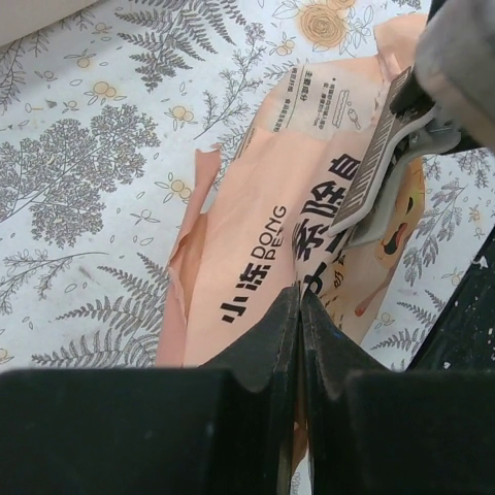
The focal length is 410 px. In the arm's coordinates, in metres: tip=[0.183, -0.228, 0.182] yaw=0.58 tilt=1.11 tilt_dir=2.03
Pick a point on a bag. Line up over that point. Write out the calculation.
Bag: at (251, 258)
Where the gripper would land: (252, 320)
Error right in the image: about -0.015 m
Error up in the image: about 0.022 m
Image right, in the arm's axes = (cos(yaw), sin(yaw)) = (cos(0.58), sin(0.58)) = (0.836, 0.548)
Image up, in the arm's axes = (-sin(yaw), cos(yaw)) = (-0.548, 0.836)
Move = error right * image right + error up * image up = -0.015 * (0.836, 0.548) + 0.022 * (-0.548, 0.836) = (-0.025, 0.010) m
Goal = tip + move = (0.183, -0.228) + (-0.025, 0.010) = (0.158, -0.218) m
Distance to move = sqrt((-0.025)^2 + 0.010^2) = 0.027 m
Already lined up (within 0.02 m)? 0.027 >= 0.02, so no
